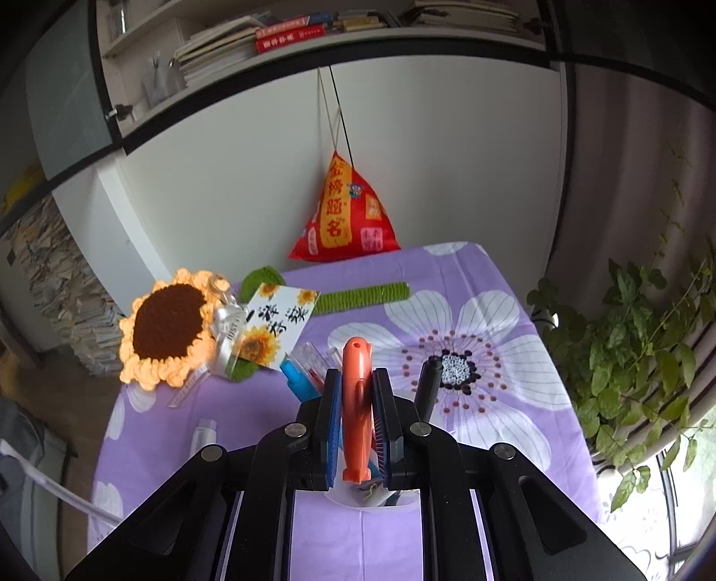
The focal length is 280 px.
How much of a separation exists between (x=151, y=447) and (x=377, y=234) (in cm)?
44.4

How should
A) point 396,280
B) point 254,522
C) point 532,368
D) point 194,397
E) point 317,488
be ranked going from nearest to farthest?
point 254,522, point 317,488, point 532,368, point 194,397, point 396,280

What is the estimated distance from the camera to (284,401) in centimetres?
26.2

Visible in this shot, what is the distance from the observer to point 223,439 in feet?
0.78

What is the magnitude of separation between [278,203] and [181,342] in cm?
36.7

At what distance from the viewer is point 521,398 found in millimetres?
213

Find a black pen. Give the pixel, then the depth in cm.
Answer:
(430, 384), 12.7 cm

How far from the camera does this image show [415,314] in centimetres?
31.1

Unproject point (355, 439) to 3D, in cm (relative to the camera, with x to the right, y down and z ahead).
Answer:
(0.0, 5.9, 11.0)

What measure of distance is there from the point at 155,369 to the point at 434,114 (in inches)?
24.45

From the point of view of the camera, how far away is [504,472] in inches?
2.21

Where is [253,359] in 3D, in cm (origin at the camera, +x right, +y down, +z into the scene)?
(-10.9, 5.8, 27.7)

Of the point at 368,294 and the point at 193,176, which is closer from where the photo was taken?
the point at 368,294

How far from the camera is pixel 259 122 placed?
0.42 m

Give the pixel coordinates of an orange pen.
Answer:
[357, 402]

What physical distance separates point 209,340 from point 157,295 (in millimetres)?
118

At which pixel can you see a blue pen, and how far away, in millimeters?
(298,380), 126 millimeters

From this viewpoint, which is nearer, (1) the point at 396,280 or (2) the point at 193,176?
(1) the point at 396,280

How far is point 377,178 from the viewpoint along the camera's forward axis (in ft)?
1.71

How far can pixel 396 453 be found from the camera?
7.2cm
